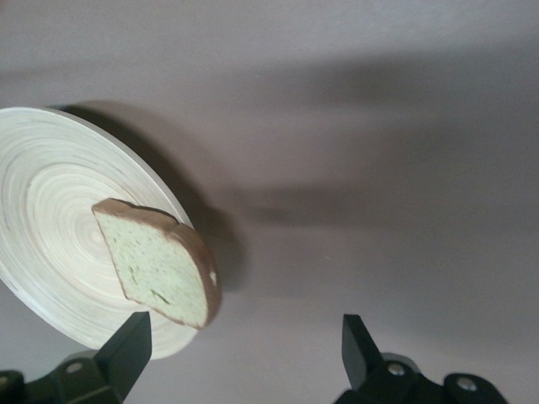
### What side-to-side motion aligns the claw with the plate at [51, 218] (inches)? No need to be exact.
10in to the left.

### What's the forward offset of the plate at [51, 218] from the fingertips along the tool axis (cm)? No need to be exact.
Approximately 22cm.

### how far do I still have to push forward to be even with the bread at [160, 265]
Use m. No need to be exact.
Approximately 0.13m.

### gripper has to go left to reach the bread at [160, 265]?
Yes.

